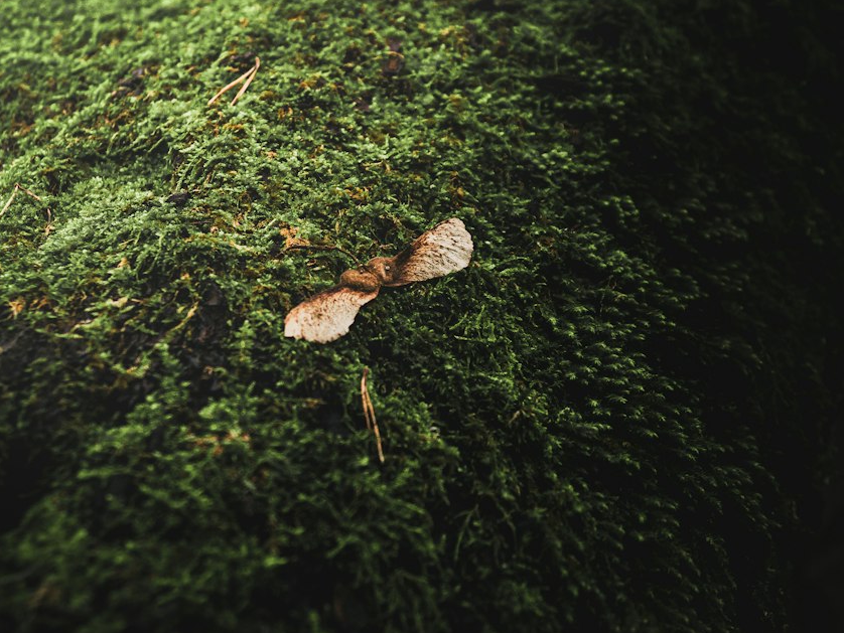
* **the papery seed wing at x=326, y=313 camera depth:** 9.4 inches
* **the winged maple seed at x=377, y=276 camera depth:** 9.9 inches
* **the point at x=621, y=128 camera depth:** 11.7 inches
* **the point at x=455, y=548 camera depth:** 8.3 inches
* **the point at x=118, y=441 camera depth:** 8.3 inches
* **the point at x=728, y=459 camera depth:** 9.8 inches
